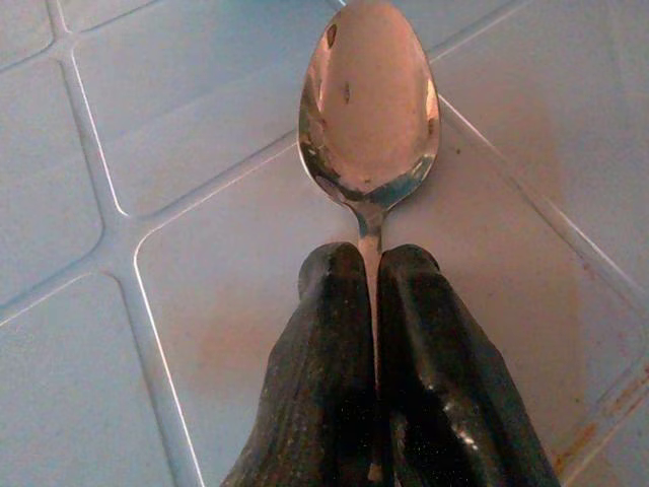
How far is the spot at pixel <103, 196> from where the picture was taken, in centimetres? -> 11.4 centimetres
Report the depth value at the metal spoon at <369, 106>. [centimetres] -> 11.4 centimetres
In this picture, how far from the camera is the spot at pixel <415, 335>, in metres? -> 0.064 metres
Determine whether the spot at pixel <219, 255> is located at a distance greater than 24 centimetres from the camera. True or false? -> false
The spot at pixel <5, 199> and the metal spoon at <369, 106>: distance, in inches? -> 4.3 inches
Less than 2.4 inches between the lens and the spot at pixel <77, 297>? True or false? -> false
